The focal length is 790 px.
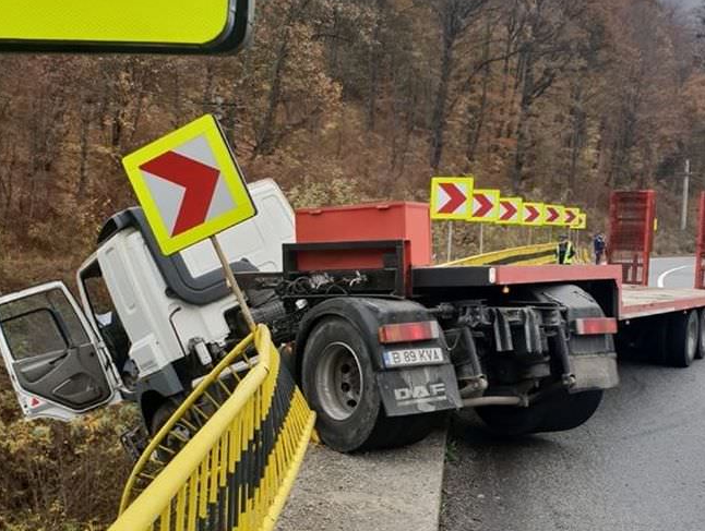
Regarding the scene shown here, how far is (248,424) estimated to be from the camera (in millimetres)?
3225

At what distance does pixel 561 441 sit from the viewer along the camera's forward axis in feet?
22.3

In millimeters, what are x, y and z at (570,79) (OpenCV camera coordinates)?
(12068, -10360, 44245)

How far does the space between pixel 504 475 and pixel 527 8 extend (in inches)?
1475

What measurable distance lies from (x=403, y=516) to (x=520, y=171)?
39096 millimetres

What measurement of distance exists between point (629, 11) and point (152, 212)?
173 ft

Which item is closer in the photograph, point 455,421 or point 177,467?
point 177,467

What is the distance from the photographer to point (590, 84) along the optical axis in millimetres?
45926

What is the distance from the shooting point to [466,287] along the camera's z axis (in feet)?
19.1

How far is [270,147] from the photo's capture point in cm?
2229

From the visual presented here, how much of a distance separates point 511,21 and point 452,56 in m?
4.30

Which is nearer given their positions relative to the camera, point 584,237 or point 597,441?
point 597,441

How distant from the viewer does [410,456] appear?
5458mm

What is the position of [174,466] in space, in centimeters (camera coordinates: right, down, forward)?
(-47, 53, 208)

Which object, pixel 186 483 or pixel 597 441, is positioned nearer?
pixel 186 483

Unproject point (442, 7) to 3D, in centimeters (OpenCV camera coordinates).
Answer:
(423, -1216, 3721)

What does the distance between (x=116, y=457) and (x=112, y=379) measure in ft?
3.08

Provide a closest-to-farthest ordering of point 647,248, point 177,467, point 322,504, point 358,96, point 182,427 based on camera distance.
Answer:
point 177,467 → point 322,504 → point 182,427 → point 647,248 → point 358,96

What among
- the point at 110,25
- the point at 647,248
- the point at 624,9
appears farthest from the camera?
the point at 624,9

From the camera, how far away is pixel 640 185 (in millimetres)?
53947

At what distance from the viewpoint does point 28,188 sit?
16.9 metres

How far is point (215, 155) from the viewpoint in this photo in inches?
168

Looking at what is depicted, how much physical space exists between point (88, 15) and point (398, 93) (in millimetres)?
37134
